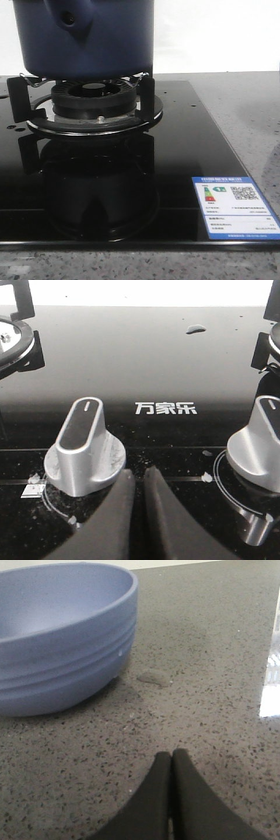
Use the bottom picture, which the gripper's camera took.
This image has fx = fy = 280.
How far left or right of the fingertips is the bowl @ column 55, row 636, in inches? Left 2.2 inches
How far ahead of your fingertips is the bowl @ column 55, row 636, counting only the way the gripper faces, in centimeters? 3.9 centimeters
